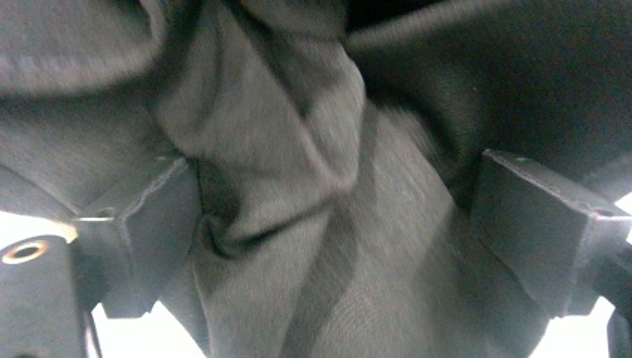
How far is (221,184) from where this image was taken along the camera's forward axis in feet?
0.295

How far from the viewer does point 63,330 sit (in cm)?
5.1

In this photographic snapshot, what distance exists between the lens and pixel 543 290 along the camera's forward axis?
0.073m

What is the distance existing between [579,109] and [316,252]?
7.8 cm

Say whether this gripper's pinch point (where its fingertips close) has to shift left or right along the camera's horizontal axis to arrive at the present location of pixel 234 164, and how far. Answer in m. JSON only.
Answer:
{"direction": "left", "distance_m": 0.026}

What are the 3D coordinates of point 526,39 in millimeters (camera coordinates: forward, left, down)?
(77, -51, -34)

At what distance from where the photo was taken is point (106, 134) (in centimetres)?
9.2

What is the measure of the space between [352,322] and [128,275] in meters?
0.055

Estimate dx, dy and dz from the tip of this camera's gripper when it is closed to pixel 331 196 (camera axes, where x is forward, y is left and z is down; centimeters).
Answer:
(-2.4, 0.1, 0.9)

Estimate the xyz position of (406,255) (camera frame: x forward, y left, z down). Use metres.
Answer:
(0.088, -0.025, 0.021)

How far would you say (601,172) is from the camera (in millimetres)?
86

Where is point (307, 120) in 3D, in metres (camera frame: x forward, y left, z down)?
(0.082, 0.002, -0.015)

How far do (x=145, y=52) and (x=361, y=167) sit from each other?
64 millimetres

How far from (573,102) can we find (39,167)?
0.489ft

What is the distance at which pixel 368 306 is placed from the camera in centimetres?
8.6

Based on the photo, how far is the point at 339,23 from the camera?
80 mm

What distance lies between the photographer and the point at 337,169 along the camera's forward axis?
0.270 feet

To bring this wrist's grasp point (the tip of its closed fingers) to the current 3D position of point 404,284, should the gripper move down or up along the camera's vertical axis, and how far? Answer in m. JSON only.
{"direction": "down", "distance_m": 0.033}

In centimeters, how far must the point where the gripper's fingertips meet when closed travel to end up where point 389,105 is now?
2.8

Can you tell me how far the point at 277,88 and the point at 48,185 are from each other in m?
0.076

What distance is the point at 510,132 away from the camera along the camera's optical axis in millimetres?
91
